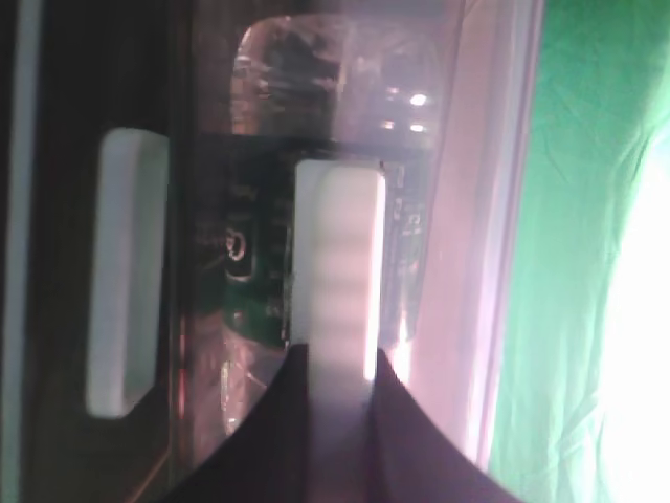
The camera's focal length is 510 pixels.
1. If you stretched a string from pixel (340, 181) straight to pixel (89, 114), how long would it be?
Looks like 14.3 cm.
2. the depth at pixel (340, 181)?
The camera is 9.7 cm from pixel (340, 181).
3. How distant is pixel (532, 97) from pixel (56, 104)?
33.5 cm or so.
4. Of the two, pixel (327, 243) and pixel (56, 104), which is closest to the camera?
That's pixel (327, 243).
5. Please compare pixel (532, 97) and pixel (16, 402) and say which is nearer to the camera.
Pixel (16, 402) is closer to the camera.
